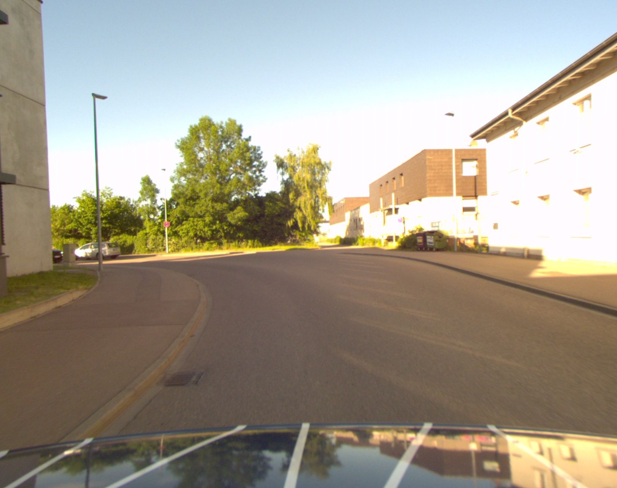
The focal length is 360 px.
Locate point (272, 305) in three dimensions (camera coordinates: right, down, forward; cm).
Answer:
(-91, 153, 903)

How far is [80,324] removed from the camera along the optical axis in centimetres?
703

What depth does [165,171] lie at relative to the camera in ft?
121

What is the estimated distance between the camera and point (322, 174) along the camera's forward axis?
4567cm

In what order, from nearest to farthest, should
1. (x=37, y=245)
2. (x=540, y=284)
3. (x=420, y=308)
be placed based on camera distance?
1. (x=420, y=308)
2. (x=540, y=284)
3. (x=37, y=245)

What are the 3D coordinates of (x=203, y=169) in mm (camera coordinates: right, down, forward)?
(-10834, -7720, 37199)

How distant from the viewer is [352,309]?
27.4 ft

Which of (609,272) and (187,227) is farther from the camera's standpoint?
(187,227)

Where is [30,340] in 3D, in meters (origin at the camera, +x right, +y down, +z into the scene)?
(-4.57, 1.58, 5.94)

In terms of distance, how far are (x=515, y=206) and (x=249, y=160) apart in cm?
2655

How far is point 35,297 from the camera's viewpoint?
28.0 ft

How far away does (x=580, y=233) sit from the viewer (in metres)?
12.6

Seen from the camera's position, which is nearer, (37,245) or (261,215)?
(37,245)

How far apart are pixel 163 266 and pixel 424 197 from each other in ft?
63.0

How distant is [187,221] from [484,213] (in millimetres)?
28192

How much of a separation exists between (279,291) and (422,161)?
21092 mm

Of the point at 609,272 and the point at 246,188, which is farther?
the point at 246,188

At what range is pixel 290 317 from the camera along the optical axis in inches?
299

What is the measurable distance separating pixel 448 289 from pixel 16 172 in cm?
1577

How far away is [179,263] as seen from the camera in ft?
80.6

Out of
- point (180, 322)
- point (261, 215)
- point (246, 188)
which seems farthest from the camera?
point (261, 215)

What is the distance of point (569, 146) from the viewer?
12722 millimetres

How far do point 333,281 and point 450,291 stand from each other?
4.26m
